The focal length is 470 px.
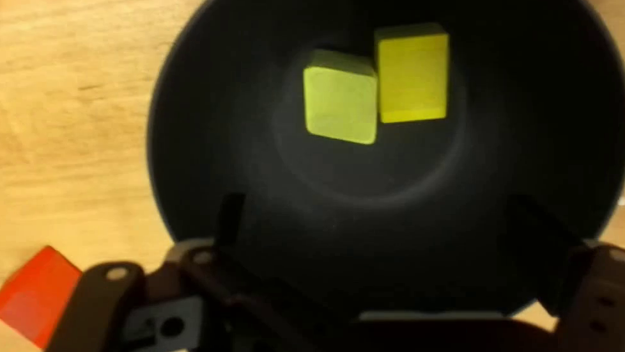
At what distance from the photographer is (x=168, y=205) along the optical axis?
177 mm

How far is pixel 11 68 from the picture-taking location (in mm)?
225

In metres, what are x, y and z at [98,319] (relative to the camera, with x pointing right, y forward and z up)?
(-0.041, 0.090, -0.028)

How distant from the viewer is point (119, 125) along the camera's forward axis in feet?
0.780

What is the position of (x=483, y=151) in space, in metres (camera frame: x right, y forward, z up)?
(0.077, 0.214, 0.011)

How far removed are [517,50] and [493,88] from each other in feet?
0.077

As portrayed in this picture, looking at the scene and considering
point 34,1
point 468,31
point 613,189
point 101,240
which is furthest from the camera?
point 101,240

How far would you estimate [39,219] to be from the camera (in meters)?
0.269

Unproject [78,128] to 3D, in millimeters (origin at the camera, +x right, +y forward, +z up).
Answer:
(-122, 240, 24)

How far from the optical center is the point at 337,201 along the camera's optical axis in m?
0.240

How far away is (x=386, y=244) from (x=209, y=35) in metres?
0.129

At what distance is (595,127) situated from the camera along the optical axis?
168mm

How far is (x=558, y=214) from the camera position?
18.5cm

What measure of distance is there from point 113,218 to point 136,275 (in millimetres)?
179

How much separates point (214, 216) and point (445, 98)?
0.354ft

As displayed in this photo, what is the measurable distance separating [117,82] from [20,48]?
48mm

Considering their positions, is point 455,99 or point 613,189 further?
point 455,99

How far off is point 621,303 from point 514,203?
63 mm

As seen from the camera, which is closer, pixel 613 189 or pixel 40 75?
pixel 613 189

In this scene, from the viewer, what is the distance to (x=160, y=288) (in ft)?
0.360

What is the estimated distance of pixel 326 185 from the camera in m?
0.239

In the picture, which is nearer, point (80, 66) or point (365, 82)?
point (365, 82)

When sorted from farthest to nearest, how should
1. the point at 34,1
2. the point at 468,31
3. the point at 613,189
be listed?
1. the point at 34,1
2. the point at 468,31
3. the point at 613,189
